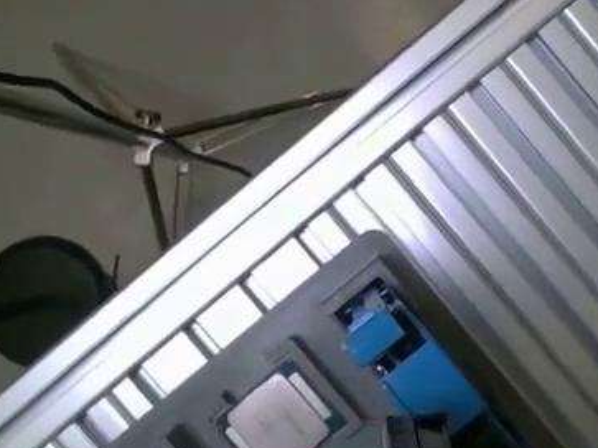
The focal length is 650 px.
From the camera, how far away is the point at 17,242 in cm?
121.6

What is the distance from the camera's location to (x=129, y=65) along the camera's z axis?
3.956 ft

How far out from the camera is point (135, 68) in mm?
1205

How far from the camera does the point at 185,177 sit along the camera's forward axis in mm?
1165

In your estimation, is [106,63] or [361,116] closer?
[361,116]

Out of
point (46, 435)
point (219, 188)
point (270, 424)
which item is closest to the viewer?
point (270, 424)

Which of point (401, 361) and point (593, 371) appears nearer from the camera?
point (401, 361)

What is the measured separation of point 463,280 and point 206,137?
882 mm

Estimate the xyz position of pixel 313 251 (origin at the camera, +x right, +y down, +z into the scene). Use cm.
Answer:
(0.8, 1.5, 34.8)

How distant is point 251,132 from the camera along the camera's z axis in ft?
3.791

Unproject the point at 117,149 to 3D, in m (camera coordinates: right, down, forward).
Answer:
(-0.327, -0.136, 1.212)

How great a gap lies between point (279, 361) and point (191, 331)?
0.178 ft

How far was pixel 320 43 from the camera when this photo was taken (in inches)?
46.06

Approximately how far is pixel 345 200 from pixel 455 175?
6.0 cm

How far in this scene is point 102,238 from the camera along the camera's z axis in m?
1.218

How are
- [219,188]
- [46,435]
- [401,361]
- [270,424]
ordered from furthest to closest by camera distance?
[219,188] → [46,435] → [270,424] → [401,361]

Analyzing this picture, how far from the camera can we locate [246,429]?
33.0 centimetres

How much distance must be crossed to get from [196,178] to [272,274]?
83.8 centimetres

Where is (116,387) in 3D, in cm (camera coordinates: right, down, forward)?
(-9.9, 9.0, 36.0)

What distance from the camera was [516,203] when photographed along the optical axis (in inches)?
13.20

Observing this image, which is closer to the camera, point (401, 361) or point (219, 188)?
point (401, 361)

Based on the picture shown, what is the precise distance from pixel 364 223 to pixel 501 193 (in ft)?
0.245

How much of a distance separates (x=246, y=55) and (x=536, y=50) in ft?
2.959
